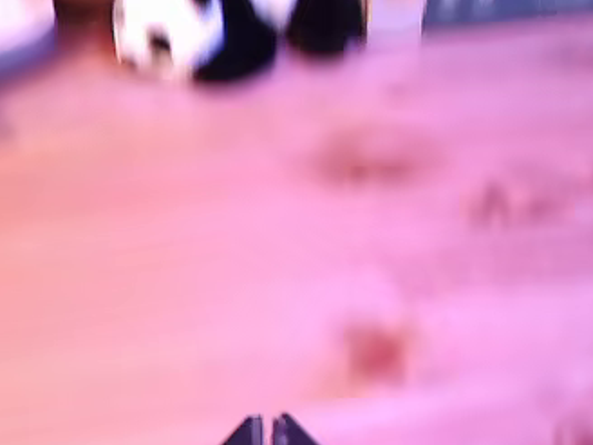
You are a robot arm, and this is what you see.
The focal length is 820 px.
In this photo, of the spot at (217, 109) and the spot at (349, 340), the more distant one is the spot at (217, 109).
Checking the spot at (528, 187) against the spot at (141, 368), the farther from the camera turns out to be the spot at (528, 187).
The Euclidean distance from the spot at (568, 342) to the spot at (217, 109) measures 237 mm.
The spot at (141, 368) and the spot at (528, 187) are 225 mm apart.
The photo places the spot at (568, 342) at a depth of 337 mm.
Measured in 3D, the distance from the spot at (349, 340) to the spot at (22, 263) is 149 mm.
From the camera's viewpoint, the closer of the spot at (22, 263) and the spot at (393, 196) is the spot at (22, 263).
